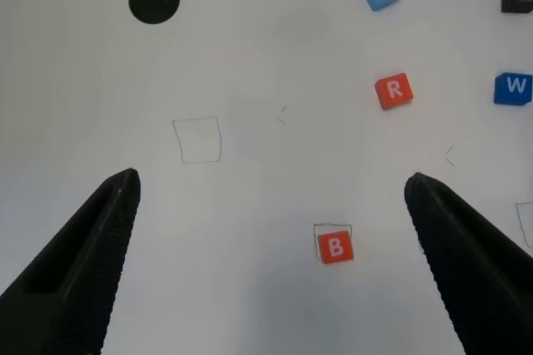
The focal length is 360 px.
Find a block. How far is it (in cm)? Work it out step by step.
Position in the image: (513, 83)
Edges: (512, 104), (514, 73)
Span in pixels = sqrt((514 - 512)^2 + (104 - 73)^2) = 31 px
Real span: about 3.1 cm
Depth = focal length * real span / span in pixels = 360 * 3.1 / 31 = 36.0 cm
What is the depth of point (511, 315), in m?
0.076
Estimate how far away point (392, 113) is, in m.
0.381
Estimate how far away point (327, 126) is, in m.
0.382
